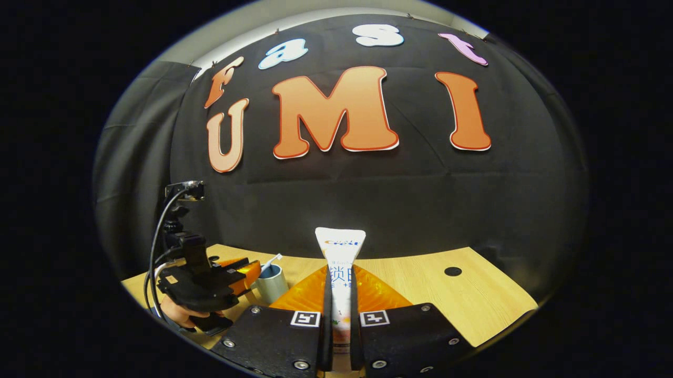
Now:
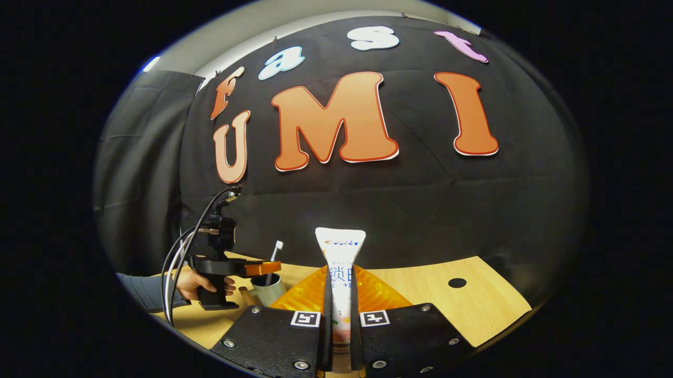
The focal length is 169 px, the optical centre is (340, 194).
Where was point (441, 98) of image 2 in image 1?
[440, 95]
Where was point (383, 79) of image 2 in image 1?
[386, 74]
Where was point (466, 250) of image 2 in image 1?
[458, 240]
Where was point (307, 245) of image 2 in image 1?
[305, 233]
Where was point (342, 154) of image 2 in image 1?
[343, 142]
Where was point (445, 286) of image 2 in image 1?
[441, 274]
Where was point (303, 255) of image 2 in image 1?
[300, 245]
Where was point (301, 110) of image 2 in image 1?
[303, 99]
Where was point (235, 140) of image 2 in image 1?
[231, 128]
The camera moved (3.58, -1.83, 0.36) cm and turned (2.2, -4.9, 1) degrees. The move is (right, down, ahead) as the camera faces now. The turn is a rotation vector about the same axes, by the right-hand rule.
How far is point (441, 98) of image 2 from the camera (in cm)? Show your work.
In image 1: (440, 95)
Lens distortion: too large to triangulate
Depth by eye ≈ 30.2 cm
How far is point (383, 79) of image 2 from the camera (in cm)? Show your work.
In image 1: (386, 74)
Lens distortion: too large to triangulate
Depth by eye ≈ 33.9 cm
